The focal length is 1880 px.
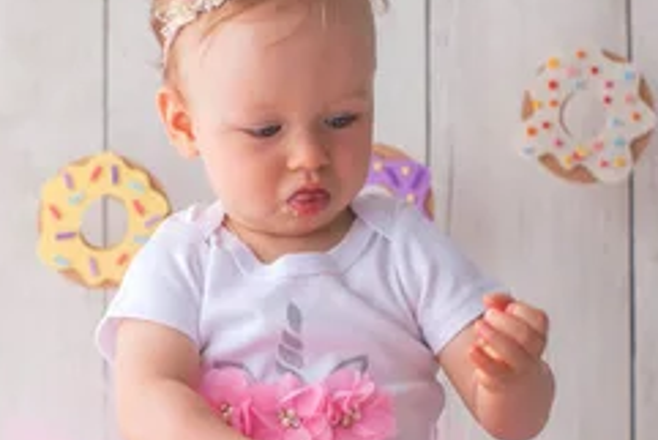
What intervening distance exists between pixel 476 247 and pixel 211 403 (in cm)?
52

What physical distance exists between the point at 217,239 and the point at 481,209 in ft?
1.45

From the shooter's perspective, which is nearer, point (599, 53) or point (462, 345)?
point (462, 345)

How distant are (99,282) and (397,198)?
38cm

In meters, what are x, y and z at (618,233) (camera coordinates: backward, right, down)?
(-2.08, 0.32, 0.02)

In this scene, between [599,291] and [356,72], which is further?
[599,291]

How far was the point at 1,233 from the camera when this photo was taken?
81.0 inches

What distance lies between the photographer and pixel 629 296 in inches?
81.4

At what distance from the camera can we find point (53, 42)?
6.84ft

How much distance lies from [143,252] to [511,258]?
1.64 ft

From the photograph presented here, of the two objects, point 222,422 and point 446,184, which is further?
point 446,184

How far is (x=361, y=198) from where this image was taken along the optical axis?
1.77 metres

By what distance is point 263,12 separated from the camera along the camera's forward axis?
1.64 m

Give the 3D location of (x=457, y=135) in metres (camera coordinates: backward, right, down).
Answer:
(-2.07, 0.14, -0.09)

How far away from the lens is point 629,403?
2052 millimetres

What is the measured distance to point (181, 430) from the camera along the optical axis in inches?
60.5

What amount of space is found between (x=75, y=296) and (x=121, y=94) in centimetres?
23

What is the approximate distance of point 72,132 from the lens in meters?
2.07

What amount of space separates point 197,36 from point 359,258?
25cm

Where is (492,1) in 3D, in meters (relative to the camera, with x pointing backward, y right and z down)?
(-2.10, 0.18, -0.24)

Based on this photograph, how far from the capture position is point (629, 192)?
208 cm
